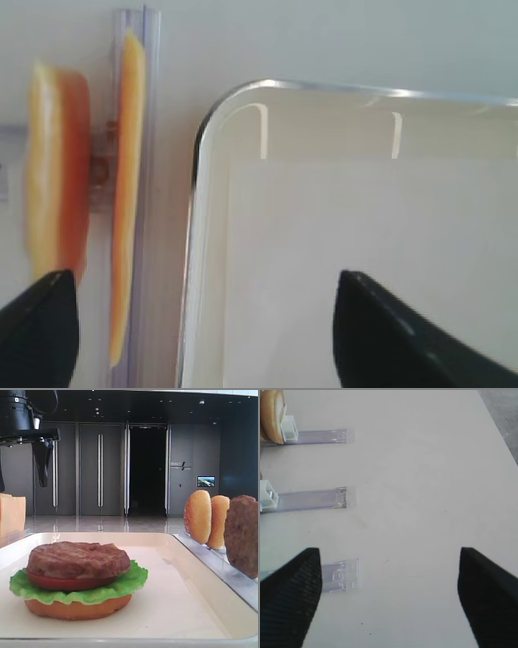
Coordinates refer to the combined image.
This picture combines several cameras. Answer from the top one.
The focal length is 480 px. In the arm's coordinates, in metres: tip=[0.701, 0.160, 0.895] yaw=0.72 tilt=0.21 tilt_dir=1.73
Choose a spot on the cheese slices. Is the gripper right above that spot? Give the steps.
Cheese slices: at (58, 189)
Going straight down, the gripper lands at: (178, 195)
Offset right in the image ≈ -0.037 m
Offset up in the image ≈ 0.023 m
Image right, in the arm's axes = (cos(yaw), sin(yaw)) = (cos(0.72), sin(0.72)) = (0.752, 0.659)
Image up, in the arm's axes = (-sin(yaw), cos(yaw)) = (-0.659, 0.752)
Move = offset right × image right + offset up × image up = -0.037 × (0.752, 0.659) + 0.023 × (-0.659, 0.752) = (-0.043, -0.007) m
Target = tip + move = (0.701, 0.160) + (-0.043, -0.007) = (0.658, 0.153) m
Distance to move = √((-0.043)² + (-0.007)²) = 0.044 m
Lined up (within 0.02 m)? 0.044 ≥ 0.02, so no
